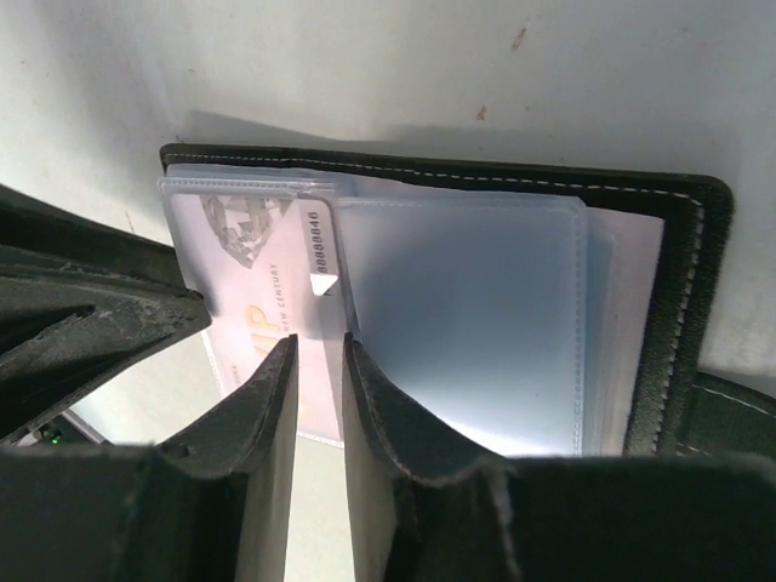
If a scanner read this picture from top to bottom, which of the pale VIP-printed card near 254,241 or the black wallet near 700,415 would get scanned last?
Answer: the black wallet
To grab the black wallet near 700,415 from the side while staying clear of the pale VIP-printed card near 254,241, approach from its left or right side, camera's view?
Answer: right
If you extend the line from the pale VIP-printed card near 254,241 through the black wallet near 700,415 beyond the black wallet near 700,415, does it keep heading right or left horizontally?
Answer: right
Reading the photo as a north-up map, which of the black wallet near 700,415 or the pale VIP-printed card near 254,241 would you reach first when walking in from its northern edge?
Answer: the pale VIP-printed card
